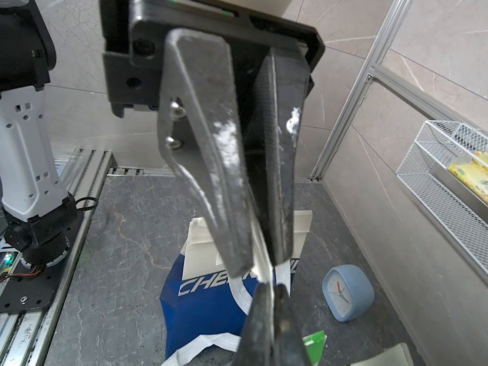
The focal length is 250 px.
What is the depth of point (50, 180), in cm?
37.6
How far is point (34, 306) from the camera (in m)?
0.40
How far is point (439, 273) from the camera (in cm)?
56.4
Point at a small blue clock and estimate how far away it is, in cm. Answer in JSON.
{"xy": [348, 291], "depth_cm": 52.3}
